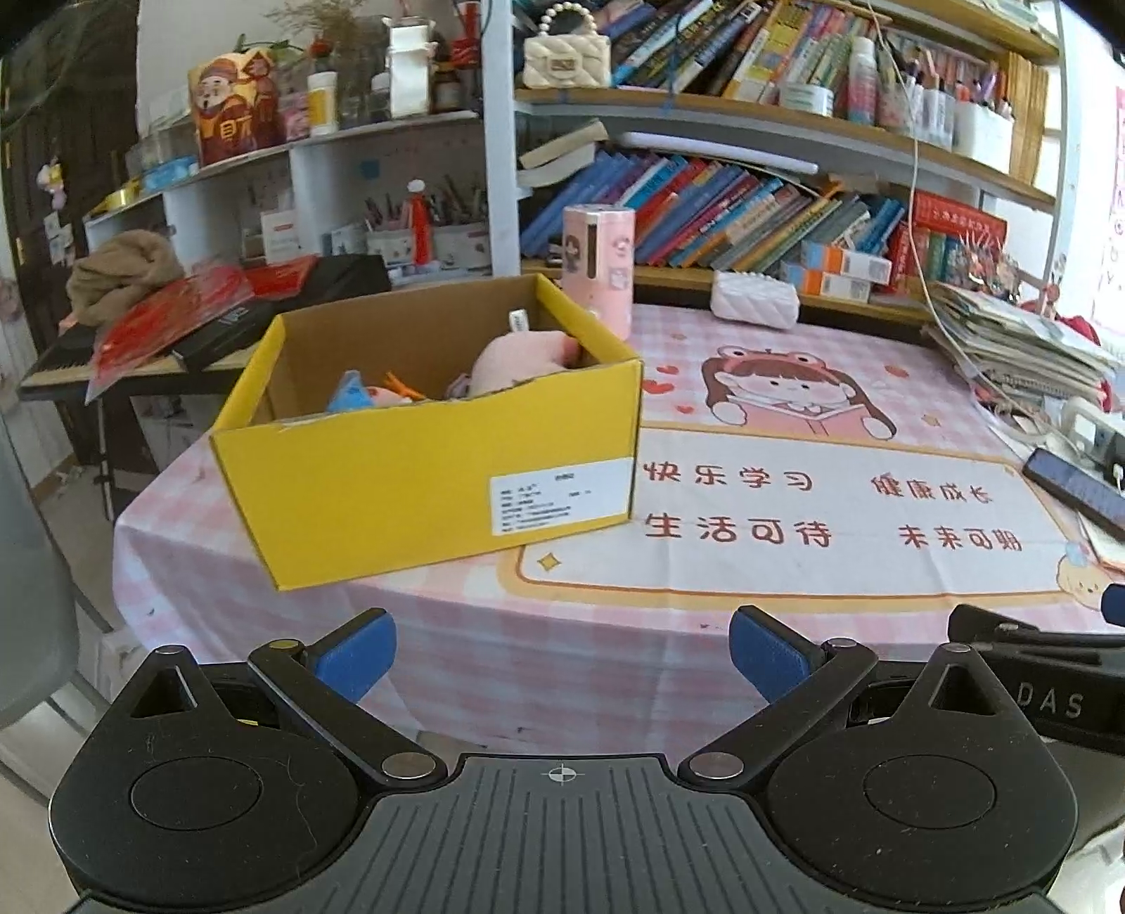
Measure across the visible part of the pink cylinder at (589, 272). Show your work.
Real span ≈ 8.2 cm
Opposite edges: (561, 272), (634, 273)
Span in pixels = √((634 − 561)² + (273 − 272)²) = 73 px
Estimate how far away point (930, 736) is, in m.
0.06
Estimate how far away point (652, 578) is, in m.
0.31
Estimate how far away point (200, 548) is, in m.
0.32
